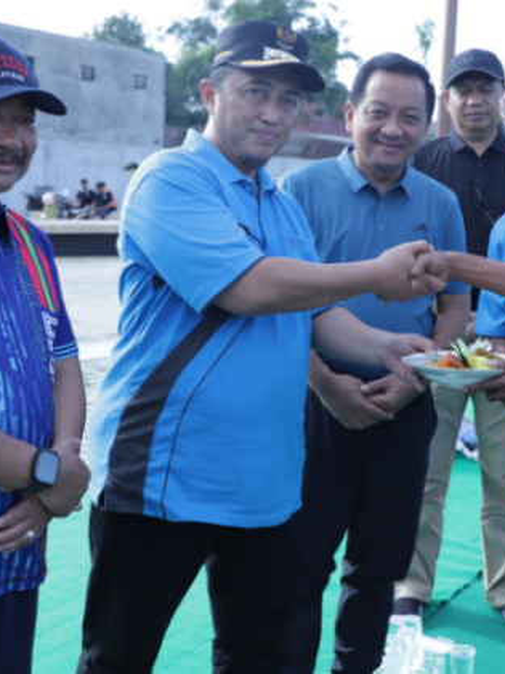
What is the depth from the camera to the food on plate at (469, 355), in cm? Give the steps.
Edges: (434, 365), (496, 356)
True span across the line of sight: about 20.3 cm
Span in the image = sqrt((496 - 434)^2 + (365 - 356)^2) = 63 px
Focal length: about 850 px
Distance = focal length * true span / span in the image = 850 * 20.3 / 63 = 273.9 cm
